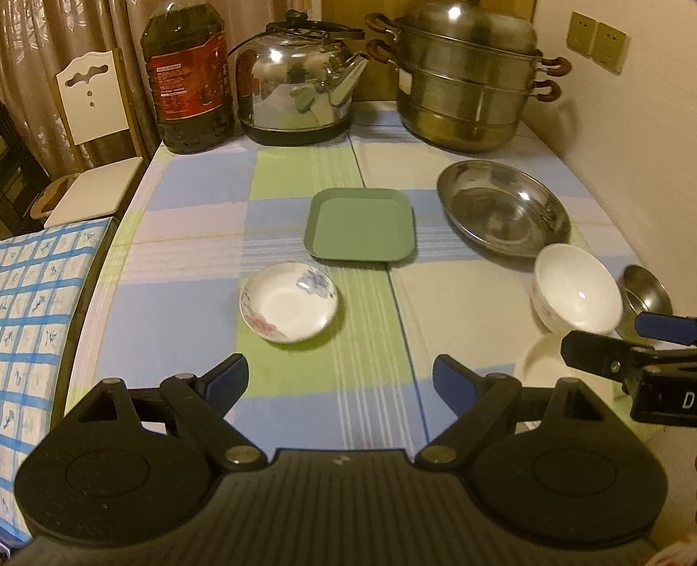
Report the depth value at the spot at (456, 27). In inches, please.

15.7 inches.

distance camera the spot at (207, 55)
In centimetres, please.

43.6 centimetres.

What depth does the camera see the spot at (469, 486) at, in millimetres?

51 millimetres.

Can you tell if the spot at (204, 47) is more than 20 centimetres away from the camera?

Yes.

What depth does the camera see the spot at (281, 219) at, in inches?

17.9 inches.

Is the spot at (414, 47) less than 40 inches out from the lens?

Yes.

